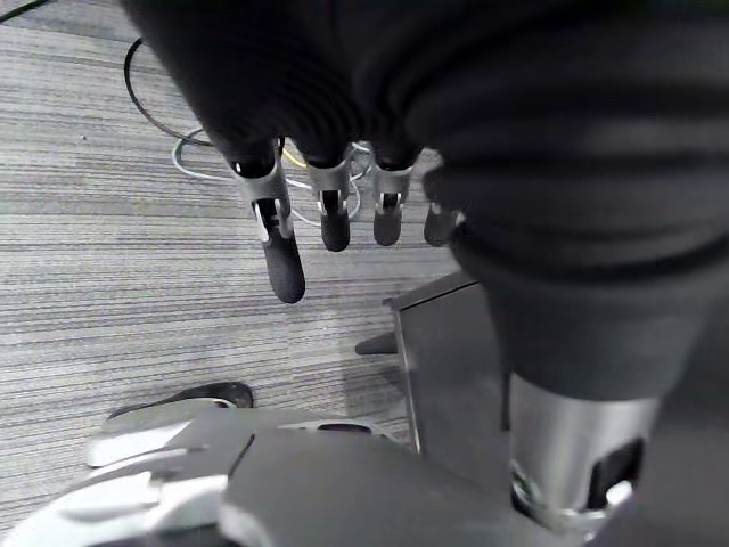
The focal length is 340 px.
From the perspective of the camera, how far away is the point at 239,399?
543 mm

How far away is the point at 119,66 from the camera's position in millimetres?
587

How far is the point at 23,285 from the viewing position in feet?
1.634

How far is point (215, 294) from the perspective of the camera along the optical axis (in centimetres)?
57.1

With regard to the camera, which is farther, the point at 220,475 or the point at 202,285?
the point at 202,285

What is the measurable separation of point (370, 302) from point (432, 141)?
0.597 meters

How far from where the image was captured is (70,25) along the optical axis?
564 mm

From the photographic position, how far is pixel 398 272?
69.5 centimetres

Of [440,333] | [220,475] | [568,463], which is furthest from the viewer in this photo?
[440,333]

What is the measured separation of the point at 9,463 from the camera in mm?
455

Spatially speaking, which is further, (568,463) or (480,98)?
(568,463)

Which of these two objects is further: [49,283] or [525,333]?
[49,283]

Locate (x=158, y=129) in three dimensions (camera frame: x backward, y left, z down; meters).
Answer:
(-0.592, 0.366, -0.270)

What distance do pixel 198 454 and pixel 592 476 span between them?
123 millimetres

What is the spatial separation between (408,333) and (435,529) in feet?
1.076

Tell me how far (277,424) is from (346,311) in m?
0.460

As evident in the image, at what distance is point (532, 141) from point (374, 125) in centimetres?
4.4

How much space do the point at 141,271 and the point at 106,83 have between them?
327 millimetres

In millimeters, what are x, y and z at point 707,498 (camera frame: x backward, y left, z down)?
(-153, -151, 95)

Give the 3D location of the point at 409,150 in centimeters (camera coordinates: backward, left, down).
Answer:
(-11.4, -1.2, -4.5)

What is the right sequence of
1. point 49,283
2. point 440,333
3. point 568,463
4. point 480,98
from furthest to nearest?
point 49,283, point 440,333, point 568,463, point 480,98

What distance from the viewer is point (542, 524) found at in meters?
0.083

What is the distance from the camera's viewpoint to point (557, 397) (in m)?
0.066
